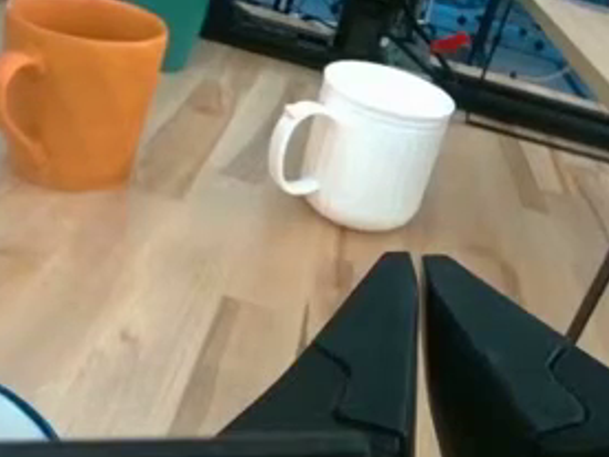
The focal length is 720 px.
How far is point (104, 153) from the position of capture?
42.3 centimetres

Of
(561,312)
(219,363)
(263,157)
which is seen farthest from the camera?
(263,157)

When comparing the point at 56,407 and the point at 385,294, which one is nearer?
the point at 385,294

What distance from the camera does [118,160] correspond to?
1.427ft

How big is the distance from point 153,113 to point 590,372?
20.07 inches

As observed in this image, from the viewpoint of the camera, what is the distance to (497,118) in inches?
28.99

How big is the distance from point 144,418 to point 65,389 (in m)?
0.034

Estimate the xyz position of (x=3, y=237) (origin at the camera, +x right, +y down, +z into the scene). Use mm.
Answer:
(-151, 3, 378)

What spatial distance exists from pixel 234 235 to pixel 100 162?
0.290 feet

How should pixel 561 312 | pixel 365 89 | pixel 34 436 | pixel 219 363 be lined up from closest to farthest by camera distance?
1. pixel 34 436
2. pixel 219 363
3. pixel 561 312
4. pixel 365 89

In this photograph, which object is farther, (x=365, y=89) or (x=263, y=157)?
(x=263, y=157)

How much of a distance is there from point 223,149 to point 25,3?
6.76 inches

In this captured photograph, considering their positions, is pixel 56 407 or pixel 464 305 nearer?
pixel 464 305

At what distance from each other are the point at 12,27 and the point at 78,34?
0.207ft

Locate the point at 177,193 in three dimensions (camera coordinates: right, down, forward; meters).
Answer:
(-0.078, -0.023, 0.456)

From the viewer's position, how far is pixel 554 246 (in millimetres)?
518

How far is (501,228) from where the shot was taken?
1.701 ft

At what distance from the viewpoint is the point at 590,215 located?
0.583m

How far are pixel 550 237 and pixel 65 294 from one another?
34.5cm

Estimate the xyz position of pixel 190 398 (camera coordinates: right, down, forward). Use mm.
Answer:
(-47, 70, 314)

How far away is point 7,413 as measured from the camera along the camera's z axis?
0.159 metres

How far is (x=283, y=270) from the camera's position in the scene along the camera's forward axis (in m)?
0.411

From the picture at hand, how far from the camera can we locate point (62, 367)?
1.024 ft
